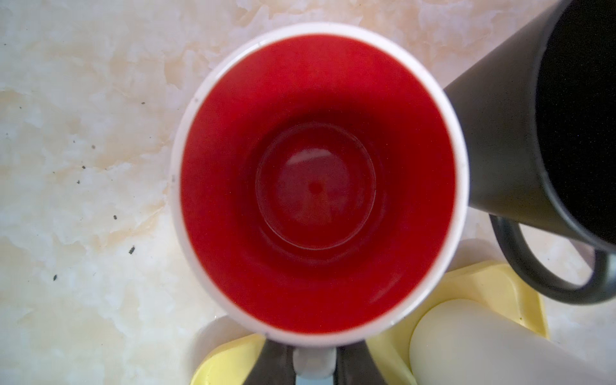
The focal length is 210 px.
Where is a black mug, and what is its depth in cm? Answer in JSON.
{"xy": [533, 100], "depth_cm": 6.7}
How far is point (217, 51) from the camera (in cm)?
15.5
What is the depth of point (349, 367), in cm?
5.9
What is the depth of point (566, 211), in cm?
6.7
